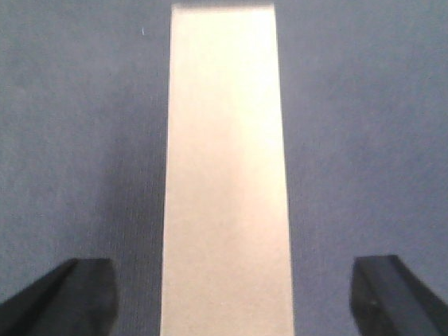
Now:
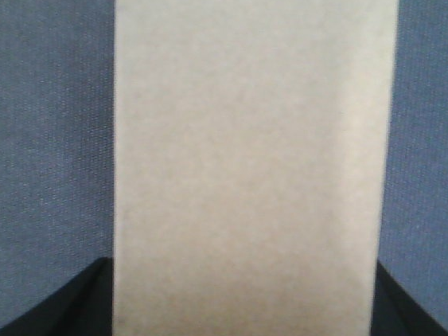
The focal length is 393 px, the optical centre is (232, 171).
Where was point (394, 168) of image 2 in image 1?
[329, 299]
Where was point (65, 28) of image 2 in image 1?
[83, 209]
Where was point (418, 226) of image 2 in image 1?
out of view
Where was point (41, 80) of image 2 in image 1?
[61, 247]
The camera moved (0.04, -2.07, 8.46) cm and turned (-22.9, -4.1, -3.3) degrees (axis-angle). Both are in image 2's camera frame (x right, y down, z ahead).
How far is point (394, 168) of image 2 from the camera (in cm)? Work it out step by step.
In image 1: (329, 299)
Lens distortion: small
Corrected for the turn = (329, 299) rotated by (22.9, 4.1, 3.3) degrees = (351, 144)
Disparity in x = 351 − 394 = -43 px
Pixels from centre = 351 − 232 = 119 px
Depth = (focal length × move right − pixels from centre × move ahead) / disparity = (393 × 0.04 − 119 × 8.46) / (-43) = (15.72 − 1006.74) / (-43) = -991.02 / (-43) = 23.0 cm
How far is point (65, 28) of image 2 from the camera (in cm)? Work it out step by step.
In image 1: (83, 209)
Lens distortion: small
Corrected for the turn = (83, 209) rotated by (22.9, 4.1, 3.3) degrees = (111, 41)
Disparity in x = 111 − 65 = 46 px
Pixels from centre = 111 − 232 = -121 px
Depth = (focal length × move right − pixels from centre × move ahead) / disparity = (393 × 0.04 − (-121) × 8.46) / 46 = (15.72 − (-1023.66)) / 46 = 1039.38 / 46 = 22.6 cm
